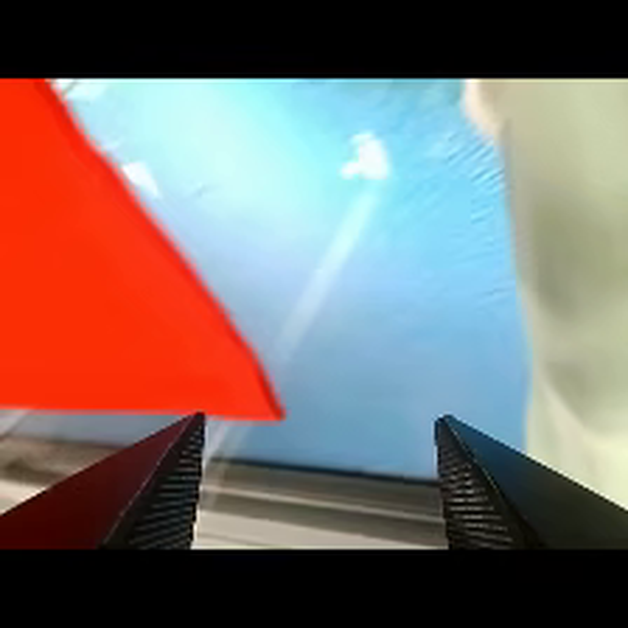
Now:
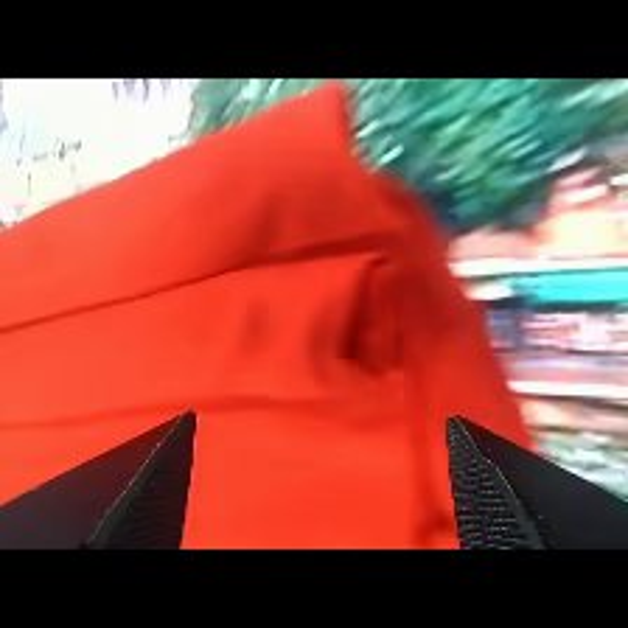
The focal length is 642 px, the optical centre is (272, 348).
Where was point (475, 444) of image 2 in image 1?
on the gripper
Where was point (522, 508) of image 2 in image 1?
on the gripper
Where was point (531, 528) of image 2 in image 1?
on the gripper
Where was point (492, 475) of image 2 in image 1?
on the gripper
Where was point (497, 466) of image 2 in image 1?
on the gripper
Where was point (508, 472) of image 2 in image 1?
on the gripper
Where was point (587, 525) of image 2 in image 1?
on the gripper
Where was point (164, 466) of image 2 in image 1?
on the gripper
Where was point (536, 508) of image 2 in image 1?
on the gripper
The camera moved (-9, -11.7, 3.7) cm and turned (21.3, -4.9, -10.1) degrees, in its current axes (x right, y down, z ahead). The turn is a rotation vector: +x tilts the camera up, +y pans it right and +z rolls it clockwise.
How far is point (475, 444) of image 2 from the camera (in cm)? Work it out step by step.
Same point in image 1: it moves with the camera, so can't triangulate
Depth by eye ≈ 15.3 cm
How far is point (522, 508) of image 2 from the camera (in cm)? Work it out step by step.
Same point in image 1: it moves with the camera, so can't triangulate
Depth by eye ≈ 13.0 cm
